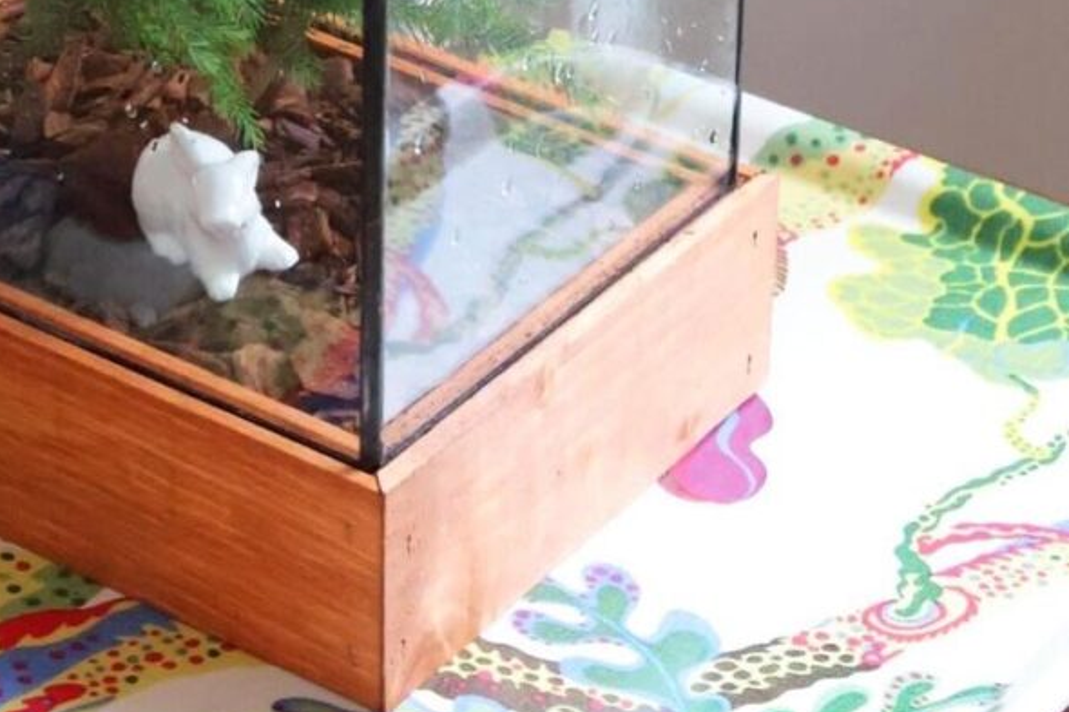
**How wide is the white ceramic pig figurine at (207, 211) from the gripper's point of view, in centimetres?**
3.7 cm

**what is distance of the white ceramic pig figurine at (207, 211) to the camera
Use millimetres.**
1156 mm

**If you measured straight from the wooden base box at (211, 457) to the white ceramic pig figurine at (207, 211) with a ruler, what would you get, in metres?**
0.056 m

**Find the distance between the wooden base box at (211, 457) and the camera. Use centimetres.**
115.3 cm

